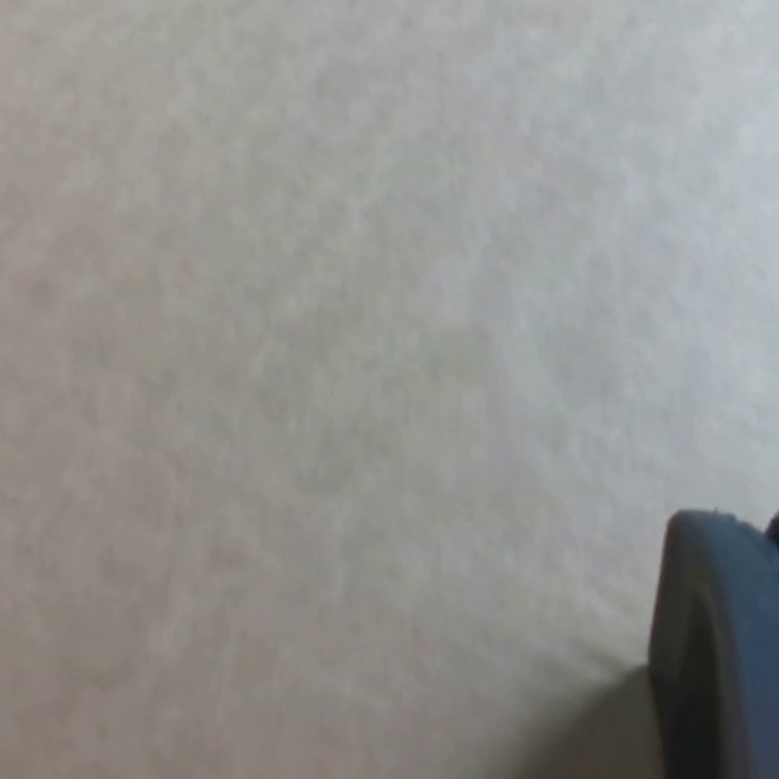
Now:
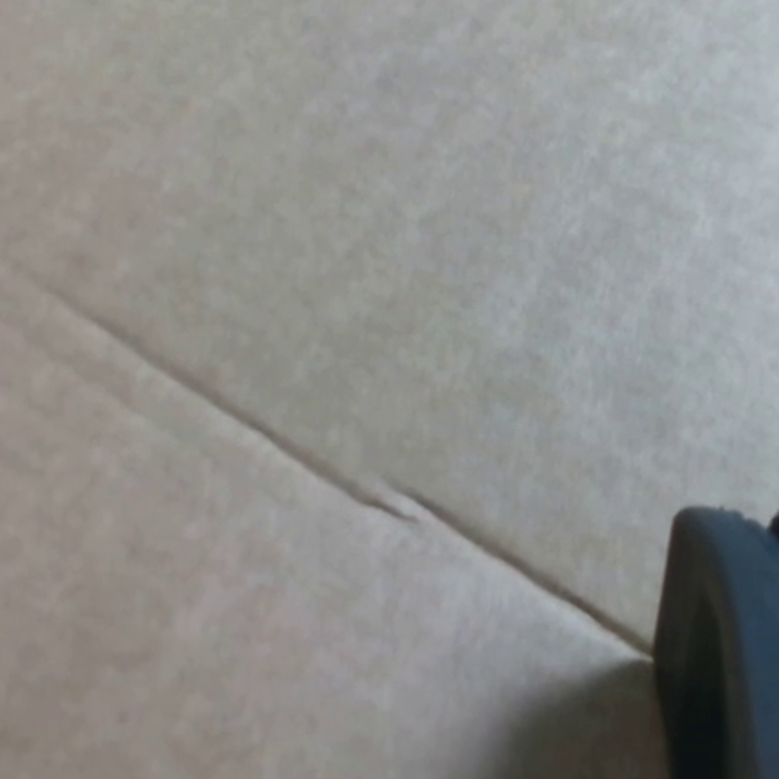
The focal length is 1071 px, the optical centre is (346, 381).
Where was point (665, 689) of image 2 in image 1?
on the gripper
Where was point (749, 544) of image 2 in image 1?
on the gripper
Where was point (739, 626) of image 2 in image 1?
on the gripper
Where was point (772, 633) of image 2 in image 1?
on the gripper
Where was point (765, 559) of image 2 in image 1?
on the gripper
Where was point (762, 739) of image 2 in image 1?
on the gripper
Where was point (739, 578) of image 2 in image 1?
on the gripper
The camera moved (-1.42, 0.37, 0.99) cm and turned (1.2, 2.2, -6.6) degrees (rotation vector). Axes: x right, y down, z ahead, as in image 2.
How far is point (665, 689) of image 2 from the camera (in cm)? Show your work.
In image 1: it moves with the camera, so can't triangulate
Depth ≈ 11.7 cm
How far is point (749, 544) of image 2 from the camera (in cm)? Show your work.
In image 1: it moves with the camera, so can't triangulate
Depth ≈ 11.3 cm
